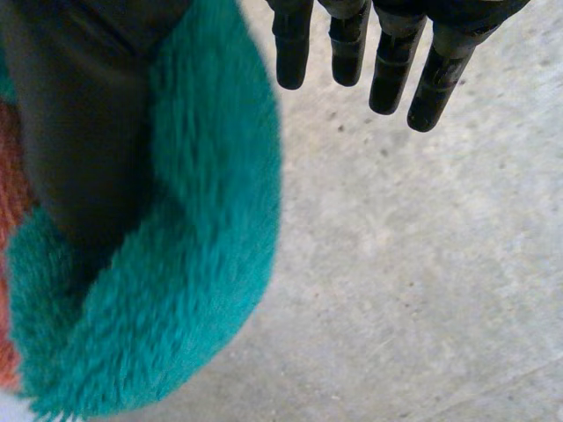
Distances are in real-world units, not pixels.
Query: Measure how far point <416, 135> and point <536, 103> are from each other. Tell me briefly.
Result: Approximately 169 mm.
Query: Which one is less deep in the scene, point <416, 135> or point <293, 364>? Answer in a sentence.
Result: Point <416, 135> is the nearer one.
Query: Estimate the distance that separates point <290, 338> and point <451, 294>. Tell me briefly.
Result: About 288 mm apart.
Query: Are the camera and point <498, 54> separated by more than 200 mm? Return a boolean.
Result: true
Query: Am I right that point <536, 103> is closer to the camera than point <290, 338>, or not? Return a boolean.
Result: true
